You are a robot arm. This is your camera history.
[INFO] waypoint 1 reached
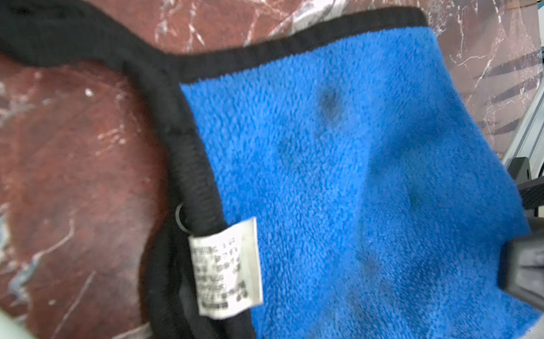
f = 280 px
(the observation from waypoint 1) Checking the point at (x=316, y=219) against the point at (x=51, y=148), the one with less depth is the point at (x=51, y=148).
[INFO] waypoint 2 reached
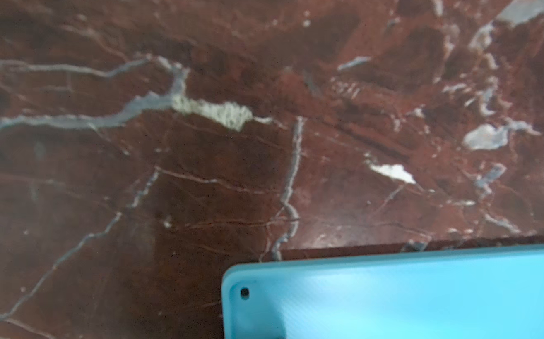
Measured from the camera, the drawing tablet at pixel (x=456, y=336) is 4.0 inches away.
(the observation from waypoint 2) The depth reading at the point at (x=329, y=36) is 2.9 inches.
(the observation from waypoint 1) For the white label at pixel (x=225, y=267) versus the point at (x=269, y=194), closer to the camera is the white label at pixel (x=225, y=267).
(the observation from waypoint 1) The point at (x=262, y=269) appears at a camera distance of 3.5 inches.
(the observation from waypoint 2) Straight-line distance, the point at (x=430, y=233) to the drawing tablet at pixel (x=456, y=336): 1.6 inches.
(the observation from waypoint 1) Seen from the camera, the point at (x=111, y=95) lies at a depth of 2.9 inches.
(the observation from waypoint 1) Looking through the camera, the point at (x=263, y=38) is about 4.2 inches away.
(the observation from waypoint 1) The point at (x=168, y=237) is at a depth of 3.1 inches.
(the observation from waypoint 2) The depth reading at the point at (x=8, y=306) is 3.0 inches.
